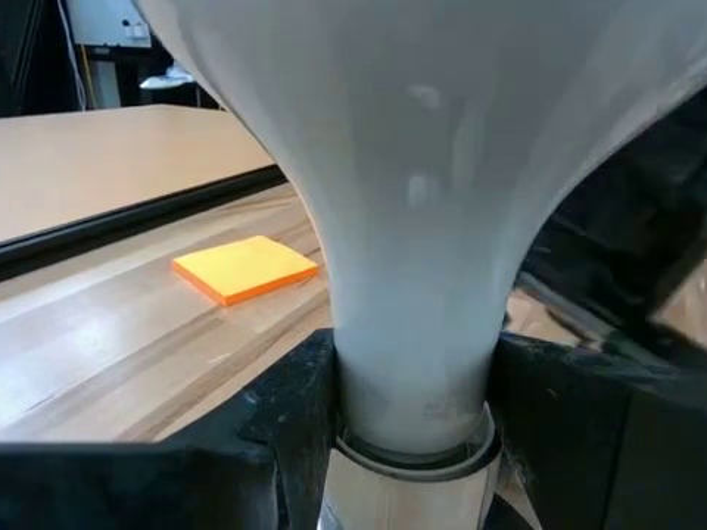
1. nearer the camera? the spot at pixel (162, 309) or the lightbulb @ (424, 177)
It looks like the lightbulb @ (424, 177) is nearer.
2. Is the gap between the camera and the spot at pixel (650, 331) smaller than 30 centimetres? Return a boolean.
true
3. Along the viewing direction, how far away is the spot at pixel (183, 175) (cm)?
56.1 centimetres, roughly.
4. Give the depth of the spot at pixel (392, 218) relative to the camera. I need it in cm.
I'd estimate 7.0 centimetres.
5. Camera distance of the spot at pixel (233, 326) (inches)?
About 10.9 inches from the camera.
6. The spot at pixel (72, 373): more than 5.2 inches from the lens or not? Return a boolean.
true
